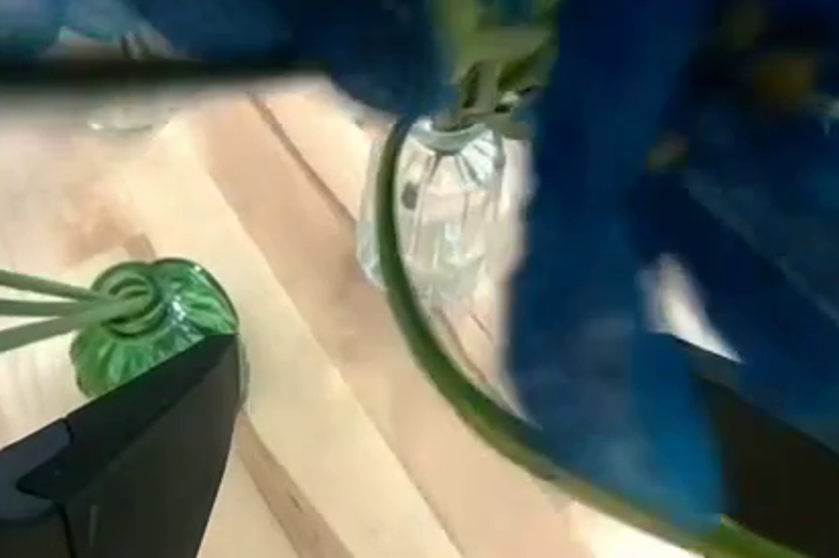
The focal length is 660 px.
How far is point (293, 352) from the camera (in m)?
0.304
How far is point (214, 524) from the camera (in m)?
0.263
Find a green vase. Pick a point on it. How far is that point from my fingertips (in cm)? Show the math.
Where the fingertips would meet: pixel (455, 368), depth ~ 10.9 cm
Green vase: pixel (133, 343), depth ~ 23.9 cm
Ahead = object depth - fingertip depth = 23.9 - 10.9 = 13.0 cm
Right of the fingertips ~ -10.4 cm
Down from the fingertips ~ 1.4 cm
Total distance = sqrt(ahead**2 + right**2 + down**2) = sqrt(13.0**2 + (-10.4)**2 + 1.4**2) = 16.7 cm
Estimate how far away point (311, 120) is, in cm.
38.2
